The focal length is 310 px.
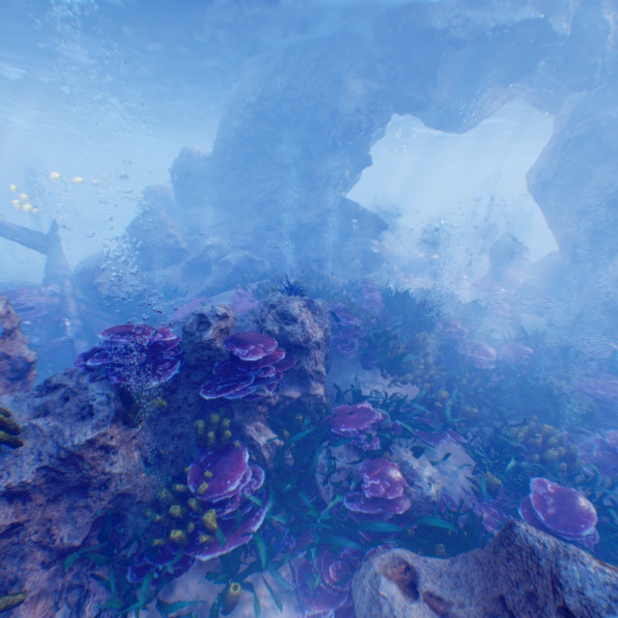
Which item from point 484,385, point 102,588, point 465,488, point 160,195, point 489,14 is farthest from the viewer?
point 160,195

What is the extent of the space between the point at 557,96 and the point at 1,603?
960 inches

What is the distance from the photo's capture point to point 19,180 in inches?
1414

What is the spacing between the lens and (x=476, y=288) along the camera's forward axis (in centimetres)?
2056

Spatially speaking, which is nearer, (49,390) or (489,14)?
(49,390)

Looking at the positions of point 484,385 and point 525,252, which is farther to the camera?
point 525,252

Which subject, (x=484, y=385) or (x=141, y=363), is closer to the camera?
(x=141, y=363)

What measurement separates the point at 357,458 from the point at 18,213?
154 ft

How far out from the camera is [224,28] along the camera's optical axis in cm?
1410

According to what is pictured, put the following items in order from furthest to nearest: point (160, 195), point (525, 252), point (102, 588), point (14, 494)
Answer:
point (160, 195) → point (525, 252) → point (102, 588) → point (14, 494)

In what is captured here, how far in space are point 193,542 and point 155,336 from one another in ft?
9.46

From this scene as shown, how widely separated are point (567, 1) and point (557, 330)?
1282 cm

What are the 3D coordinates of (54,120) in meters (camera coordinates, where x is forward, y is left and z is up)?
(30.95, 25.49, 18.91)

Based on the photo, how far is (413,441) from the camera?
22.8 feet

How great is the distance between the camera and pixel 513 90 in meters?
16.0

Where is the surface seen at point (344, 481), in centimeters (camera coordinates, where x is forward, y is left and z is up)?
(555, -63, -310)

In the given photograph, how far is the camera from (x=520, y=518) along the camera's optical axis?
530 centimetres

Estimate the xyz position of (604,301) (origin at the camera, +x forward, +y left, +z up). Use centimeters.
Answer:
(1320, -1265, 31)

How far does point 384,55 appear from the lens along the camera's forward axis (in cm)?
1416

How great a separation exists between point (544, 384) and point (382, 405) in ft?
16.7

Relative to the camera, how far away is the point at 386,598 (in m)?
3.71

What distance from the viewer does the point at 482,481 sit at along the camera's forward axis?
596 cm

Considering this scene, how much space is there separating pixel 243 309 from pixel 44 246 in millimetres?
11161
